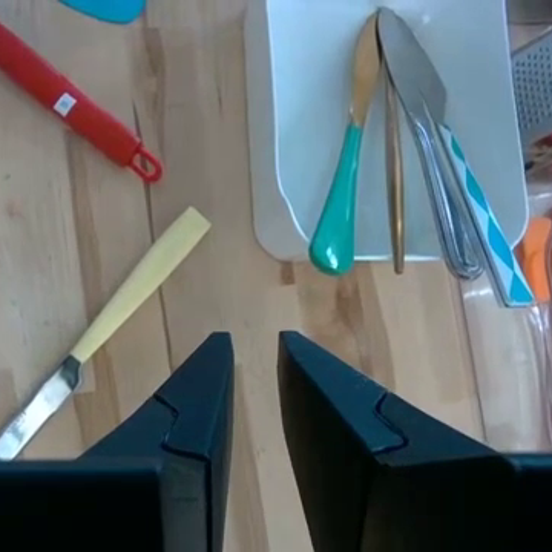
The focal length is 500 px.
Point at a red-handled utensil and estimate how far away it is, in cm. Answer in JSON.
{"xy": [60, 92], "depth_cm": 28.4}
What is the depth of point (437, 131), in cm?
29.3
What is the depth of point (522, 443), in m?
0.346
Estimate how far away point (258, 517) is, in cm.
29.8
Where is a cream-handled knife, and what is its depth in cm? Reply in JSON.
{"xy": [105, 331], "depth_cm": 28.3}
